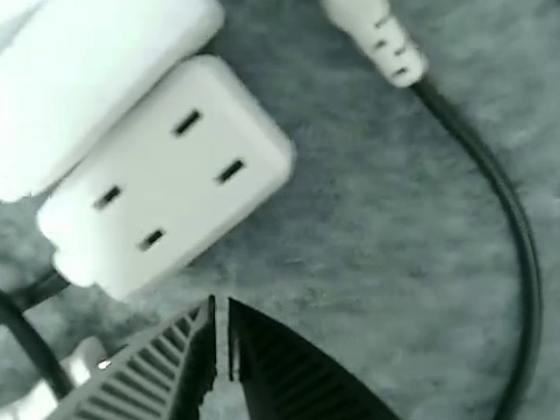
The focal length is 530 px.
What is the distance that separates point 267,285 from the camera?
11.5 centimetres

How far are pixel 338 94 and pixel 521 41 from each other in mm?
33

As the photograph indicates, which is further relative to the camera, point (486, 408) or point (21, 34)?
point (486, 408)

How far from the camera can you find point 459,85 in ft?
0.330

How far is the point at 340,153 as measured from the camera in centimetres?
10.5

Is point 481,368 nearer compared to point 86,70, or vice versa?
point 86,70

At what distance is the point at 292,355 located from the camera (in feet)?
0.326

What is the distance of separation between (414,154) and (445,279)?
2.9 centimetres

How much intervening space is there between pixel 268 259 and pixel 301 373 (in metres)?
0.027

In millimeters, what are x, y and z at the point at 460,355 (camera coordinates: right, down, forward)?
(41, 34, 122)

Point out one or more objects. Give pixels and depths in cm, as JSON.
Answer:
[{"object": "outlet", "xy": [176, 176], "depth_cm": 9.4}, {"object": "loose plug", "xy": [360, 7], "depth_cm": 9.4}]

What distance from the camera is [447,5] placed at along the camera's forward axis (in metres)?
0.096

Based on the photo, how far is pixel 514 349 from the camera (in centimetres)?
12.2

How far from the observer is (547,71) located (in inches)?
3.92

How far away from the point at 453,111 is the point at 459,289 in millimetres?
39

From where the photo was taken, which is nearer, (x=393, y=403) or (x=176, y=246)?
(x=176, y=246)

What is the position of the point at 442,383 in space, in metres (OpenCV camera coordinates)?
(0.038, 0.041, 0.125)

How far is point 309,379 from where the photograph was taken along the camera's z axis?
0.305 ft
